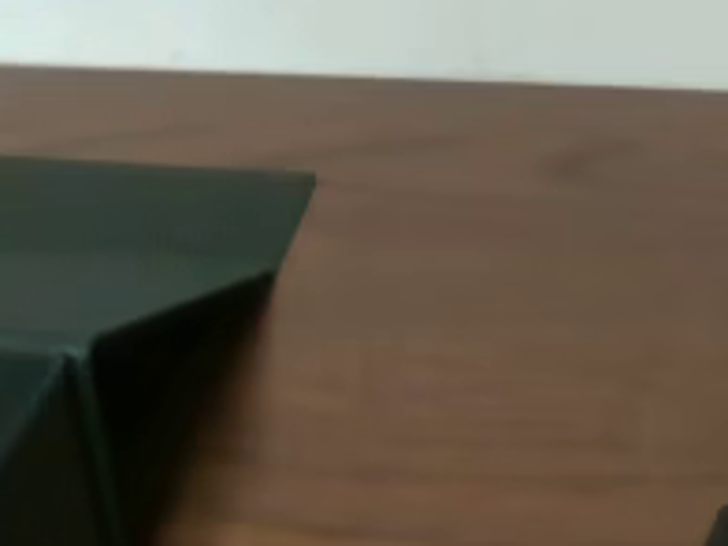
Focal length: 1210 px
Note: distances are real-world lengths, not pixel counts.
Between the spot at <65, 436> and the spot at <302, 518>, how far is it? 93mm
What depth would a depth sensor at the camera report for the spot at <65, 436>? 285mm
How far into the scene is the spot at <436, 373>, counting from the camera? 411mm
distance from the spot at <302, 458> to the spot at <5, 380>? 112mm
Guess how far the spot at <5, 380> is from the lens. 293mm
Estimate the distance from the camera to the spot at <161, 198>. 521mm
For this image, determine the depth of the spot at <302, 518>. 355mm
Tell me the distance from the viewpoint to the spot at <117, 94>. 613mm
